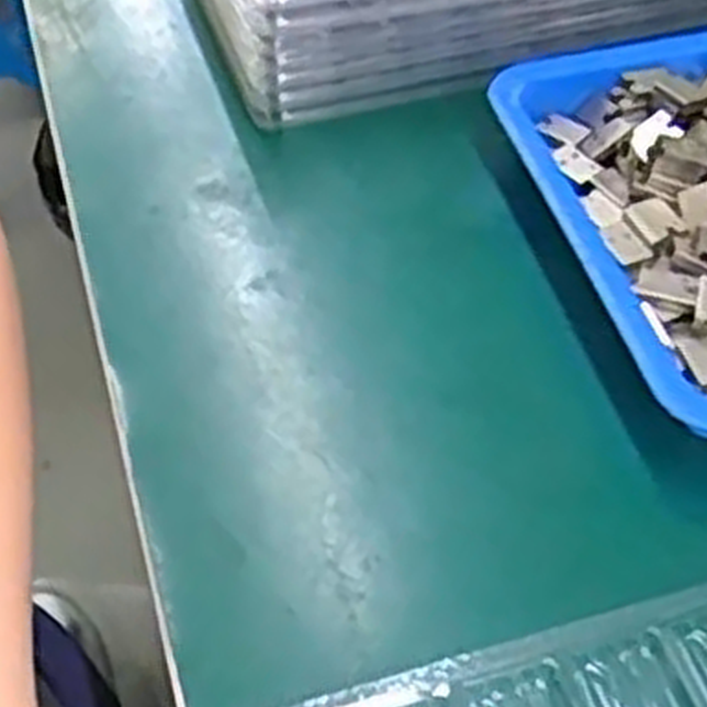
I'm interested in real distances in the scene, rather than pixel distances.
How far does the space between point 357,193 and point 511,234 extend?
61 millimetres

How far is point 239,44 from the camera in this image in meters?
0.457

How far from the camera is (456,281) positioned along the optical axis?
0.415m

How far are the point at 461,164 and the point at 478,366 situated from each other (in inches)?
3.37

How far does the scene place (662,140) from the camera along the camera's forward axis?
16.59 inches

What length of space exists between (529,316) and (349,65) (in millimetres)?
128

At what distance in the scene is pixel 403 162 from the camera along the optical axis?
0.453m

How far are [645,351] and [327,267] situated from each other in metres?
0.123

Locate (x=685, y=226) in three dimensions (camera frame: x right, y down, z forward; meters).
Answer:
(0.108, -0.042, 0.399)

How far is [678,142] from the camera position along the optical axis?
0.421 meters

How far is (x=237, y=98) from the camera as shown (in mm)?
465

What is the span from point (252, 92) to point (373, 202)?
66mm

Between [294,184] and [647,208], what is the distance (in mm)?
129

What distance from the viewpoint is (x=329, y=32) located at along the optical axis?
1.479ft

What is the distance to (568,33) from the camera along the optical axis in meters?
0.467

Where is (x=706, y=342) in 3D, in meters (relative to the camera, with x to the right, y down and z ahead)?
(0.107, -0.004, 0.375)

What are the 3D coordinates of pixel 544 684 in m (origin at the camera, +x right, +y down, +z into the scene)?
(0.047, 0.081, 0.312)

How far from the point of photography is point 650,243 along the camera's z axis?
1.298 feet
